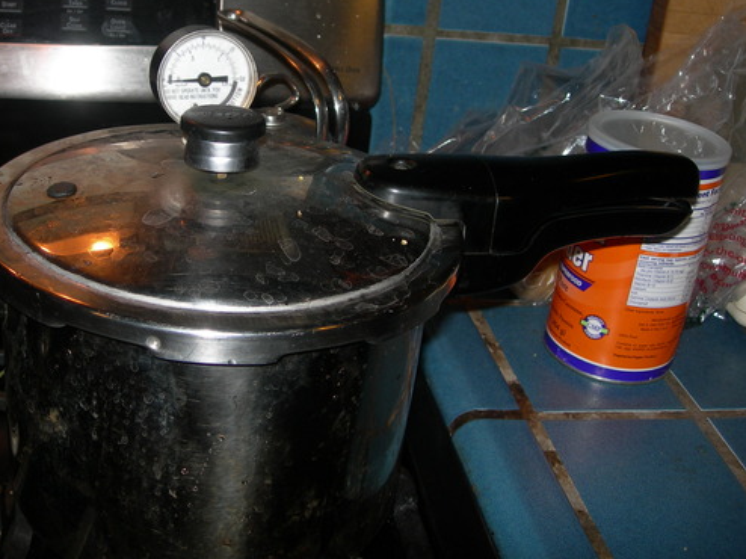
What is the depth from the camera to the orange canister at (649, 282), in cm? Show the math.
Edges: (666, 115), (594, 378)
Physical size across the view ≈ 21.2 cm
Apparent size = √((666 - 594)² + (378 - 115)²) = 273 px
Focal length ≈ 1060 px
Depth = focal length × physical size / apparent size = 1060 × 21.2 / 273 = 82.3 cm
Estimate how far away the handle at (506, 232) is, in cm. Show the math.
Edges: (357, 184), (698, 182)
Physical size across the view ≈ 18.3 cm
Apparent size = √((698 - 357)² + (184 - 182)²) = 341 px
Depth = focal length × physical size / apparent size = 1060 × 18.3 / 341 = 56.9 cm
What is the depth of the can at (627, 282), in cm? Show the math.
Edges: (662, 114), (603, 381)
Physical size across the view ≈ 21.2 cm
Apparent size = √((662 - 603)² + (381 - 114)²) = 273 px
Depth = focal length × physical size / apparent size = 1060 × 21.2 / 273 = 82.3 cm
